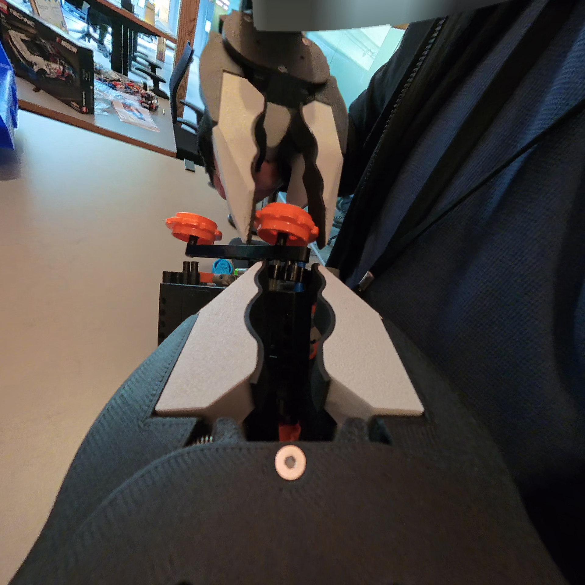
Query: Which is closer to where the photo was taken from, the toy-brick assembly at pixel column 281, row 332 or the spot at pixel column 96, row 42?
Result: the toy-brick assembly at pixel column 281, row 332
Query: Checking: how far is the black beam at pixel column 246, row 252 from my camera right now?
Result: Close to 5.5 inches.
Query: At what distance from the camera does the spot at pixel column 26, row 434 appear?
Result: Somewhere near 5.8 inches.
Query: Now determine: the spot at pixel column 483, row 239 or the spot at pixel column 360, row 43, which is farther from the camera?
Result: The spot at pixel column 360, row 43 is the farther one.
Query: Which is more close to camera, the spot at pixel column 473, row 283 or the spot at pixel column 317, row 323?
Result: The spot at pixel column 317, row 323 is closer.
Query: how about the spot at pixel column 284, row 76, is it farther than 2.7 inches from the camera
Reply YES or NO.
Result: YES.
Query: I want to know how far the toy-brick assembly at pixel column 281, row 332 is from the black beam at pixel column 246, row 252.
Result: Straight line: 1.9 inches.
